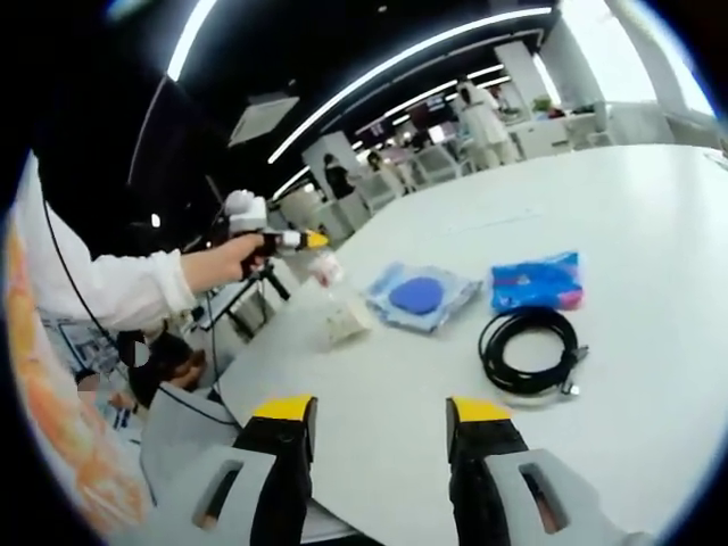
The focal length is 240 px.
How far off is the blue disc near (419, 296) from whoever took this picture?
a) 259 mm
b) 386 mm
b) 386 mm
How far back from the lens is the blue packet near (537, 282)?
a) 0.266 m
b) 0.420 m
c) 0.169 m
a) 0.266 m
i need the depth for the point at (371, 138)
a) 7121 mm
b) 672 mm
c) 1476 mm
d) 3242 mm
d) 3242 mm
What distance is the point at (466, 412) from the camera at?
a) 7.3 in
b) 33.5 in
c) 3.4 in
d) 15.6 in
c) 3.4 in
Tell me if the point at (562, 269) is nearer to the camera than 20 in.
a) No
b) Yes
b) Yes
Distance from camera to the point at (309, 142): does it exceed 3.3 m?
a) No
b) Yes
b) Yes
